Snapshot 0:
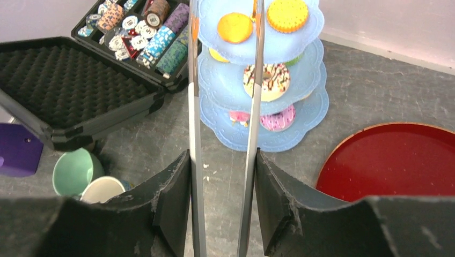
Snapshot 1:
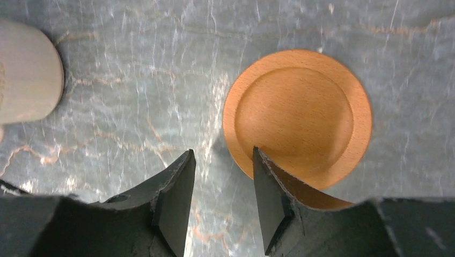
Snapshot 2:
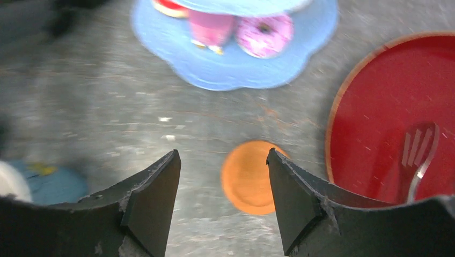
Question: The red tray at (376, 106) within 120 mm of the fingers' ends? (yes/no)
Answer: No

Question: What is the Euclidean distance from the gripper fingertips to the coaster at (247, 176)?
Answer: 142 mm

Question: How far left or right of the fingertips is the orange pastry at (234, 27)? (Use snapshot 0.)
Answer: 12 mm right

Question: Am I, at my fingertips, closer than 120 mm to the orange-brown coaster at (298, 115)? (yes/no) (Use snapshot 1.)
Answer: Yes

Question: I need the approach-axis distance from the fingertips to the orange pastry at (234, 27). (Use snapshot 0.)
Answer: 190 mm

